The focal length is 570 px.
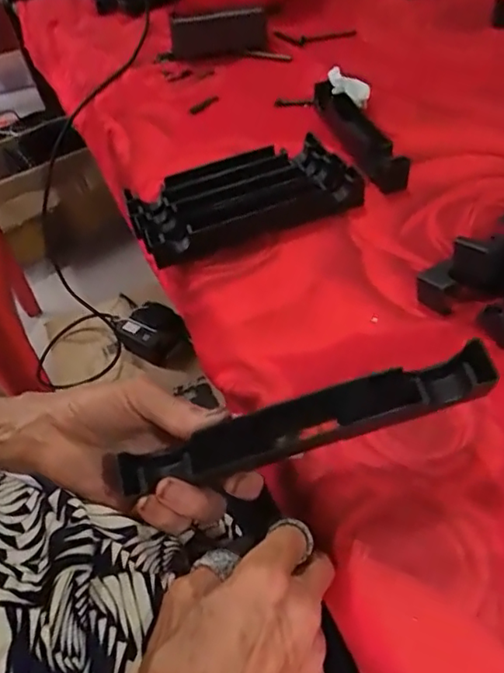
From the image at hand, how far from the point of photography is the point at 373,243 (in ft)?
1.577

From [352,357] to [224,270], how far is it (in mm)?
141

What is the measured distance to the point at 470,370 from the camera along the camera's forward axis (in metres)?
0.292

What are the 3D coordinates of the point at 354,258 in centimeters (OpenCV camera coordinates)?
(8.4, -6.4, 47.1)

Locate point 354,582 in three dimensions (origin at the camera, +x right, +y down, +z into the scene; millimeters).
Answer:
(53, 126, 296)

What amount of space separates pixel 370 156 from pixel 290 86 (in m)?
0.192

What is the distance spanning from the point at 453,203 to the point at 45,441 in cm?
42.2

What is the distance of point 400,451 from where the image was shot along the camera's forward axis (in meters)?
0.338

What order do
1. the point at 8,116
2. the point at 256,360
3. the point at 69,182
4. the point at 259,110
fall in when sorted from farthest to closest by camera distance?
the point at 8,116
the point at 69,182
the point at 259,110
the point at 256,360

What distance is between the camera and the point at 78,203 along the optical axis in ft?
4.129

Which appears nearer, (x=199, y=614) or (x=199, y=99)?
(x=199, y=614)

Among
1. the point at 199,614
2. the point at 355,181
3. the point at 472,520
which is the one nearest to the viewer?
the point at 199,614

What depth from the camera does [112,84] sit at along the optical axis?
2.469 ft

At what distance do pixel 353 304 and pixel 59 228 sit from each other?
3.372 ft

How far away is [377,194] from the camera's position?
0.533 meters

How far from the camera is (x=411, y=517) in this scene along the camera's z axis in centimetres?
30.7

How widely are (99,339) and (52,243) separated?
524 millimetres

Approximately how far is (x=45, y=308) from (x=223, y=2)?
75.8cm

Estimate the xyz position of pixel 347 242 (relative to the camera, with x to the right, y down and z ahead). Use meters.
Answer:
(0.080, -0.079, 0.483)

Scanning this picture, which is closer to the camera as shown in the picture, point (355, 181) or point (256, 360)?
point (256, 360)

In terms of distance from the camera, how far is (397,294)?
44.2cm

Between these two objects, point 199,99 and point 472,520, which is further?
point 199,99

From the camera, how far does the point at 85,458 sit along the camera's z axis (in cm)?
32.3
